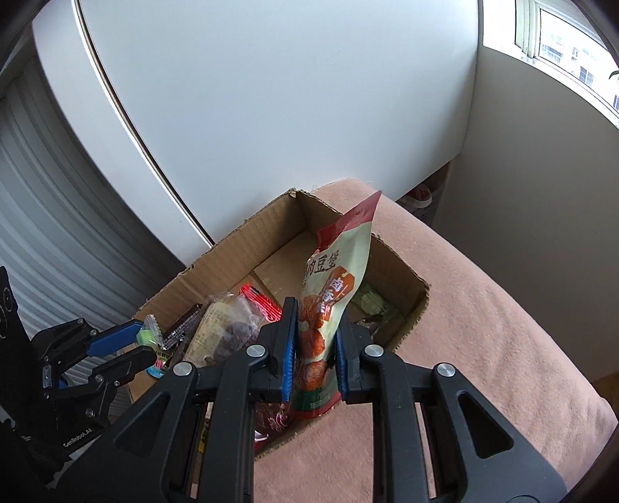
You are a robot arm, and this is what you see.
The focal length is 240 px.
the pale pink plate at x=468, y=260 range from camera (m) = no pale pink plate in view
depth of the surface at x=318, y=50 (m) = 0.178
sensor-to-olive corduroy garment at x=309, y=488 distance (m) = olive corduroy garment not visible
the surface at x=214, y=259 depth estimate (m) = 0.219
